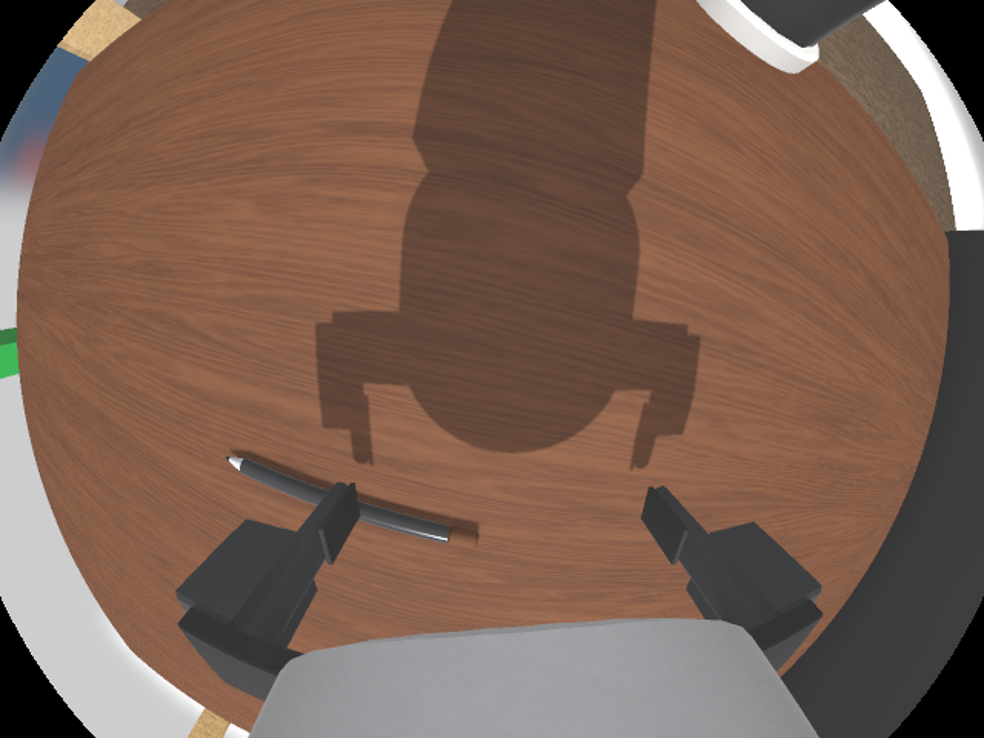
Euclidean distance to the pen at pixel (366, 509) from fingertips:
2.1 inches
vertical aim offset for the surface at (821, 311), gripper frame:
up: 2.7 inches
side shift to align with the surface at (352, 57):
left: 2.4 inches
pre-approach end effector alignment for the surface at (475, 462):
left: 0.4 inches, then up: 0.3 inches
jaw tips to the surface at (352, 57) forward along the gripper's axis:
0.8 inches
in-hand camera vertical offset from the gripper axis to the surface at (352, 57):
up: 6.6 inches
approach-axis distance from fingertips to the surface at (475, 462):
0.7 inches
